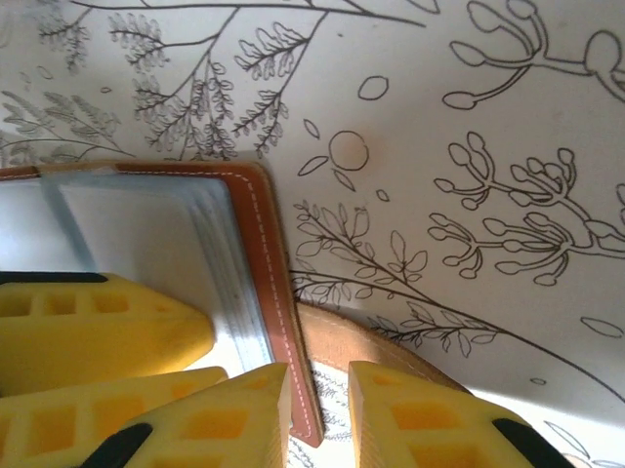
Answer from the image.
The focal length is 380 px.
Which is at less depth: the spot at <360, 31> or the spot at <56, 234>? Answer in JSON.
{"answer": "spot at <360, 31>"}
Which is at less depth: the spot at <541, 204> or the spot at <402, 315>? Answer in JSON.
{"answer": "spot at <541, 204>"}
Distance of the spot at <61, 378> from the lens (millimetres)? Answer in JSON.
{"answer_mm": 102}
Please determine how far apart the spot at <52, 346> and the spot at <312, 334> are. Answer in millimetres. Answer in JSON.
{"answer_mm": 69}
